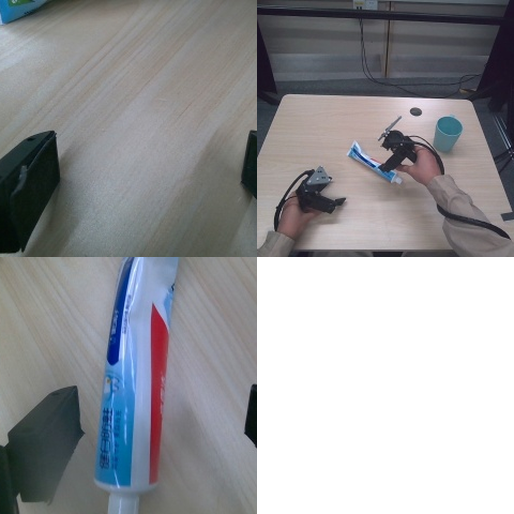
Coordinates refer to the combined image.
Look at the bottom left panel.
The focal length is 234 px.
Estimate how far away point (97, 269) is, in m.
0.178
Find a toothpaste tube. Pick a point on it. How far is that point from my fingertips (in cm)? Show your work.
Where the fingertips would meet: at (160, 398), depth ≈ 11.2 cm
Toothpaste tube: at (138, 390), depth ≈ 12.8 cm
Ahead = object depth - fingertip depth = 12.8 - 11.2 = 1.6 cm
Right of the fingertips ≈ -1.1 cm
Down from the fingertips ≈ -0.4 cm
Distance = sqrt(ahead^2 + right^2 + down^2) = sqrt(1.6^2 + (-1.1)^2 + (-0.4)^2) = 2.0 cm
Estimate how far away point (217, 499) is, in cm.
15.5
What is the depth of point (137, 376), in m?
0.129
